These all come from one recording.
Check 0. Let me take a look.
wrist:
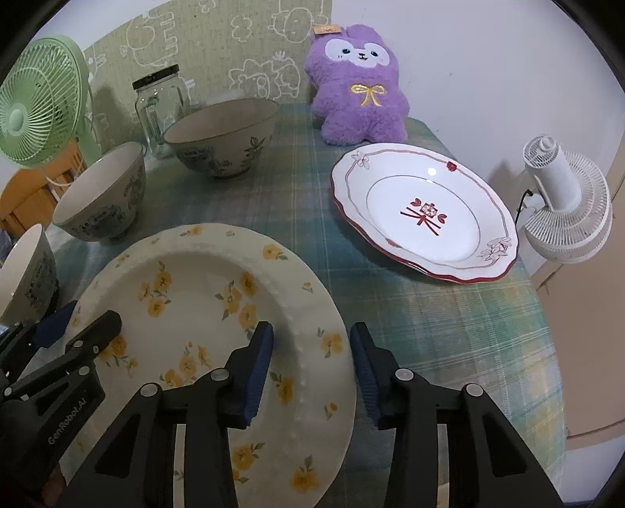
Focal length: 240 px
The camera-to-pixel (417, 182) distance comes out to 223 mm.
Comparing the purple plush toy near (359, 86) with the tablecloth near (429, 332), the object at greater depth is the purple plush toy.
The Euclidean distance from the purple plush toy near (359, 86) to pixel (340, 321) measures 278 mm.
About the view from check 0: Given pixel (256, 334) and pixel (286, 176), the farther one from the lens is pixel (286, 176).
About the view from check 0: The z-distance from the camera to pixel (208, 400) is 60 mm.
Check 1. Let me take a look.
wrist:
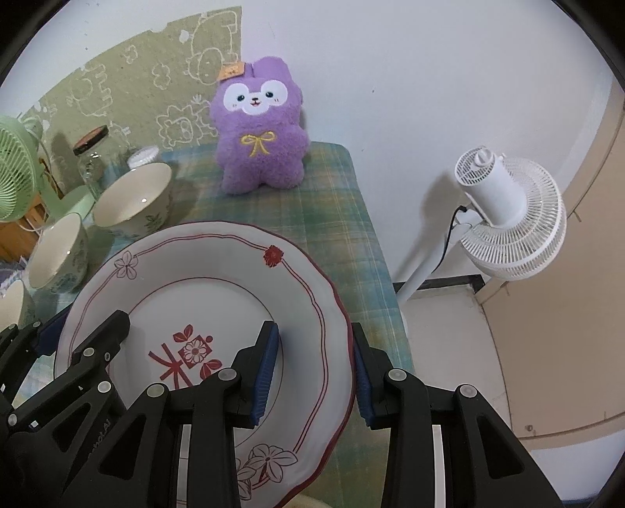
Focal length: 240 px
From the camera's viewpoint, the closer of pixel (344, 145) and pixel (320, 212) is pixel (320, 212).
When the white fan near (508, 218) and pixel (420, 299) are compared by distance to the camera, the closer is the white fan near (508, 218).
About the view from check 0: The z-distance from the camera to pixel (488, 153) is 412 mm.
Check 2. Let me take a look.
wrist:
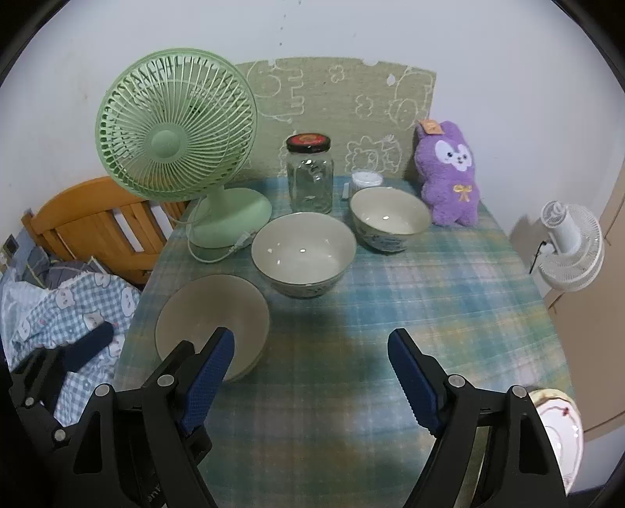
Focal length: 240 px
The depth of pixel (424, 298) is 309 mm.
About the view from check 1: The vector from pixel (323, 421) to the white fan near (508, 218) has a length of 488 mm.
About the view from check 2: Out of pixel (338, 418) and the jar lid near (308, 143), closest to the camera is pixel (338, 418).
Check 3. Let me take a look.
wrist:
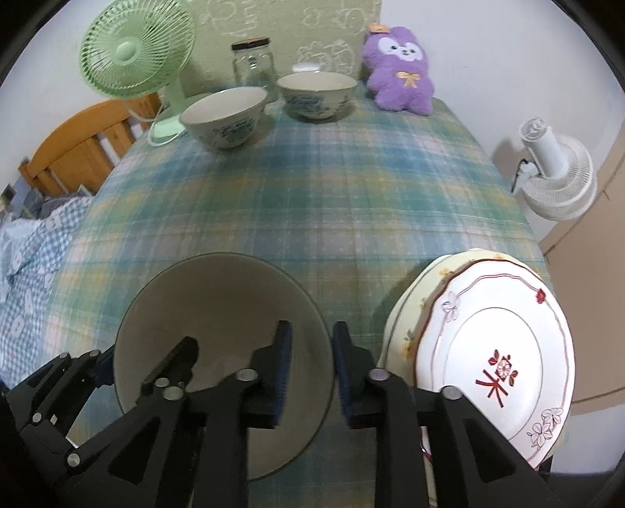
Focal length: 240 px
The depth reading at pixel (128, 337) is 111 mm.
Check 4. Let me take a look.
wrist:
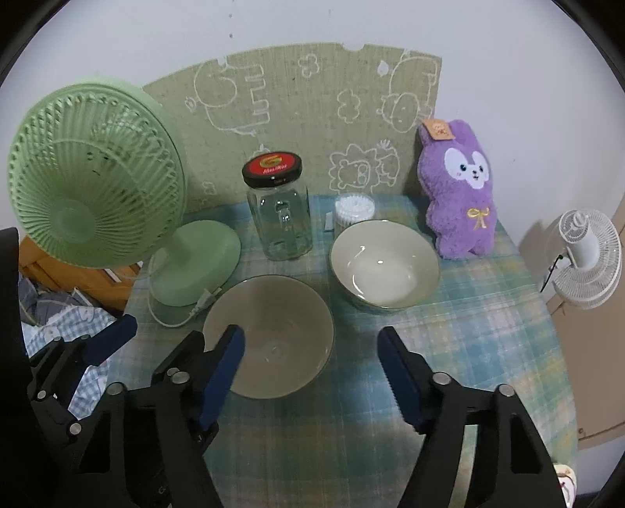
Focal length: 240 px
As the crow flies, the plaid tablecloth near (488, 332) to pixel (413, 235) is 170 mm.
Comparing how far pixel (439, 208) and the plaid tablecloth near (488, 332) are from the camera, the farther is pixel (439, 208).
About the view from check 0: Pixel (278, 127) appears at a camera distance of 317 mm.
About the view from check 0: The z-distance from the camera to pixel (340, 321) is 115 mm.
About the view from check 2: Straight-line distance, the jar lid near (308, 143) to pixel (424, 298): 287 mm.
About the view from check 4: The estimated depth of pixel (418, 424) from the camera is 62 mm.
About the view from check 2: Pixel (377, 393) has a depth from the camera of 231 mm.
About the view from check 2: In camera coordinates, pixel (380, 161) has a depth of 479 mm.
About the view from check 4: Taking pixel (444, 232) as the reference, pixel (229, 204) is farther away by 113 mm.
